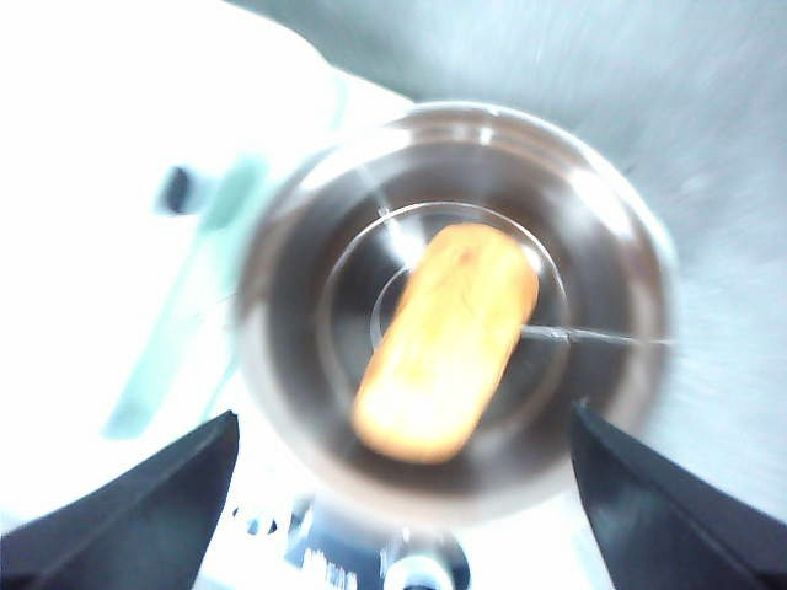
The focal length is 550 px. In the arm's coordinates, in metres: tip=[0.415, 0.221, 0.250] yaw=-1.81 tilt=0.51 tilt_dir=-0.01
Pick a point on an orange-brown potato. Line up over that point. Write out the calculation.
Orange-brown potato: pixel (448, 339)
Going straight down, the gripper lands at: (430, 401)
Error right in the image ≈ 0.007 m
Error up in the image ≈ 0.022 m
Image right, in the arm's axes = (cos(yaw), sin(yaw)) = (cos(-1.81), sin(-1.81)) = (-0.237, -0.972)
Image up, in the arm's axes = (-sin(yaw), cos(yaw)) = (0.972, -0.237)
Move = error right · image right + error up · image up = 0.007 · (-0.237, -0.972) + 0.022 · (0.972, -0.237) = (0.020, -0.012) m
Target = tip + move = (0.415, 0.221) + (0.020, -0.012) = (0.435, 0.209) m
Length of the move = √(0.020² + (-0.012)²) = 0.023 m
Lined up already (within 0.02 m)? 0.023 ≥ 0.02, so no
